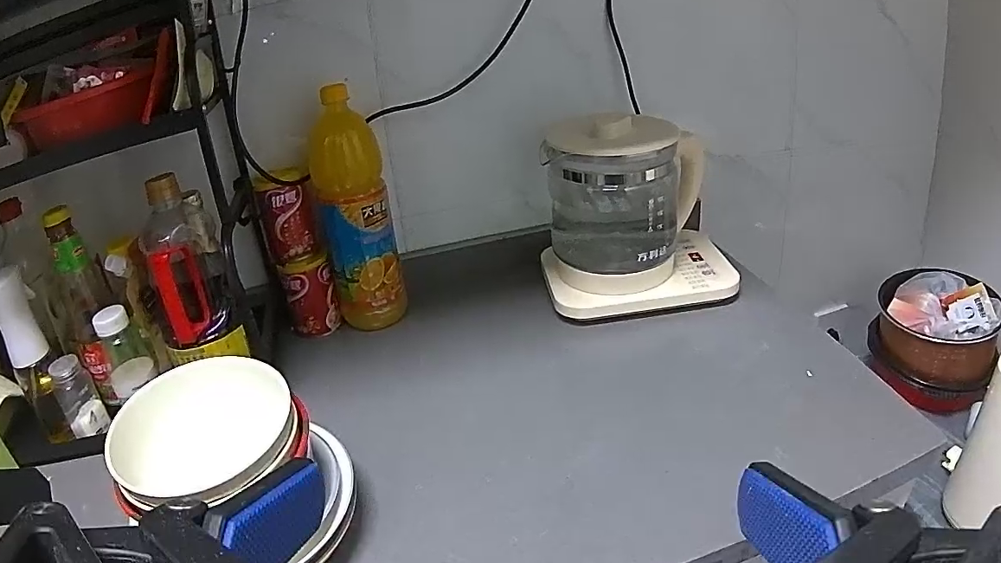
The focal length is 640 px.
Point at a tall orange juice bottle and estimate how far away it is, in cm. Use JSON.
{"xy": [345, 154], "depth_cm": 64.2}
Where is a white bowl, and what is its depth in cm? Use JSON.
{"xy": [206, 428], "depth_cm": 46.1}
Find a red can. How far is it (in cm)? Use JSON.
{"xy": [311, 291], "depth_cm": 71.5}
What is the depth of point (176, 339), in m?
0.551
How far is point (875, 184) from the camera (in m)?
1.007
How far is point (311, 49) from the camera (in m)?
0.654
